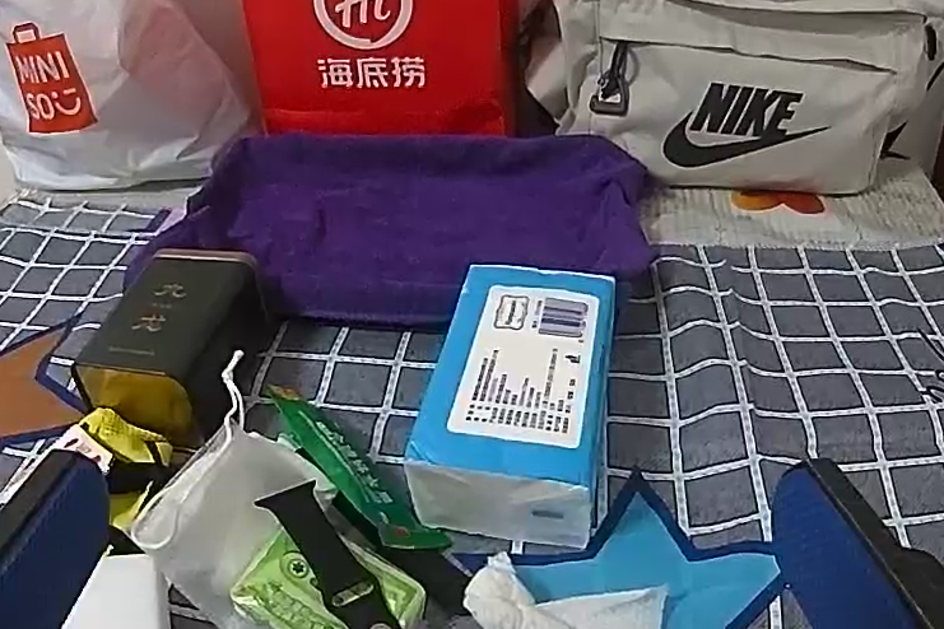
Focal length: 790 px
In 'from the camera, the blue tissue pack near (506, 439) is on the ___ of the grey pouch near (726, 78)', which option is correct, left or right?
A: left B: right
Answer:
A
A case fits the blue tissue pack near (506, 439) snugly. Would there be room to spare if the white bag near (103, 83) were put in it instead?
A: no B: yes
Answer:
A
Which direction of camera yaw, left or right, would take the white bag near (103, 83) farther from the middle of the image?
A: left B: right
Answer:
B
Spin the picture half a turn in its own plane. Which side of the blue tissue pack near (506, 439) is the grey pouch near (726, 78) on then, right or left?
A: left B: right
Answer:
A
If someone said the grey pouch near (726, 78) is farther from the camera than the blue tissue pack near (506, 439), would they be right or wrong?
A: right B: wrong
Answer:
A
Which would be less likely to stick out past the edges of a small coaster if placed on it, the blue tissue pack near (506, 439) or the white bag near (103, 83)?
A: the white bag B: the blue tissue pack
Answer:
B
